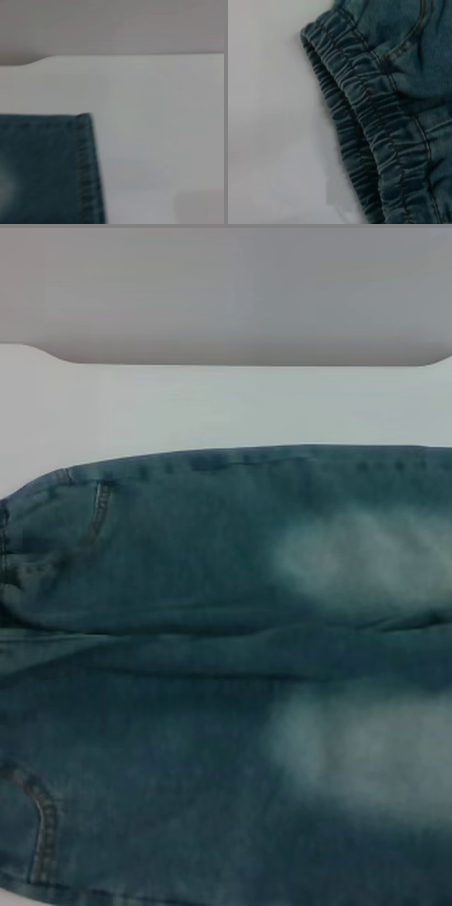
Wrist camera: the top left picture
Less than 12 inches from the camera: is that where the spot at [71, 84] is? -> nope
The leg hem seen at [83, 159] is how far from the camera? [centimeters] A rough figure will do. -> 33 centimeters
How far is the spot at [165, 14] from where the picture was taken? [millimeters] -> 403 millimeters
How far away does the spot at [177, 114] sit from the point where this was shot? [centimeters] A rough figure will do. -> 38 centimeters
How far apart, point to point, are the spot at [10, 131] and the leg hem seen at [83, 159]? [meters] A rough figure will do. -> 0.10 meters
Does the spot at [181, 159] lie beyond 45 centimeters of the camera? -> nope
